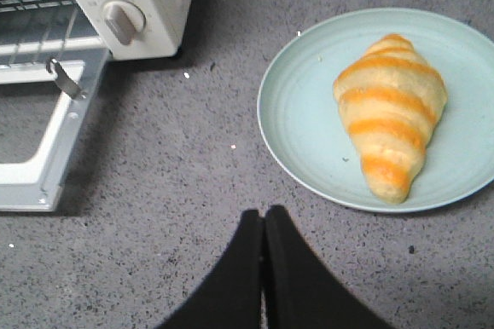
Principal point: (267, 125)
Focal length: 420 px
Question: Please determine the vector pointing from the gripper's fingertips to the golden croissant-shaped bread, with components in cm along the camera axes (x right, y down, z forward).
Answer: 8.9, -5.3, 18.4

